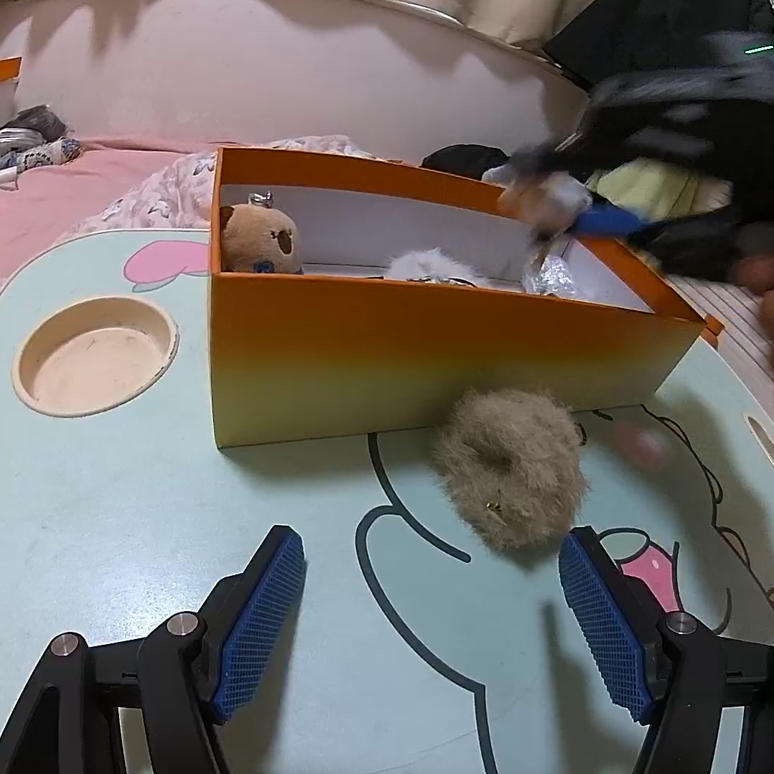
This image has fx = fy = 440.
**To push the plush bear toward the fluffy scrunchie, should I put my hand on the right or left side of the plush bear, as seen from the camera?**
left

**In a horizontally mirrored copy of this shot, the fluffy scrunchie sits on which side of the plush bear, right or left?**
left

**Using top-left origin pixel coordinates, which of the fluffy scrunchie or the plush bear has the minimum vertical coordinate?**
the plush bear

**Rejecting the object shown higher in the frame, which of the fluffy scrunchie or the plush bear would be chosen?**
the fluffy scrunchie

